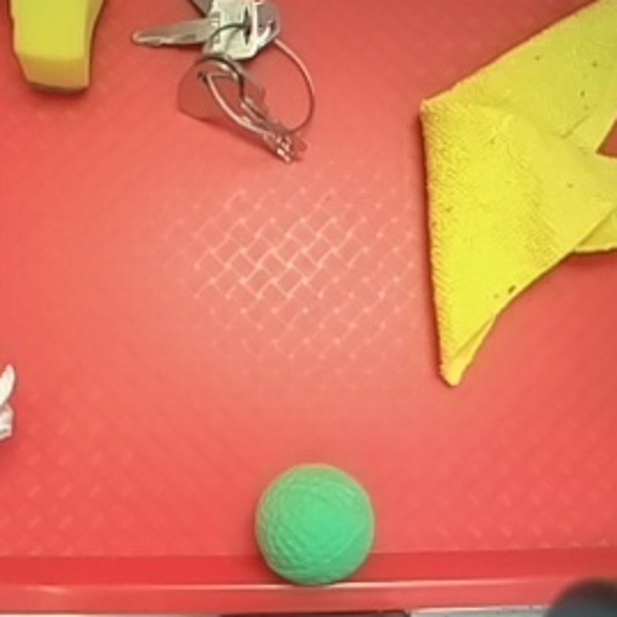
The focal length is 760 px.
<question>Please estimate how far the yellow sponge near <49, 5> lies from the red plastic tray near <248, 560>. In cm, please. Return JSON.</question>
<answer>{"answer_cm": 24.5}</answer>
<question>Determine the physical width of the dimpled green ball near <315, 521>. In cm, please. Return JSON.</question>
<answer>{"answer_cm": 4.5}</answer>
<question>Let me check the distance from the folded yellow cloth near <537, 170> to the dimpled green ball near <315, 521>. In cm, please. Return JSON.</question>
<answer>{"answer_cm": 17.8}</answer>
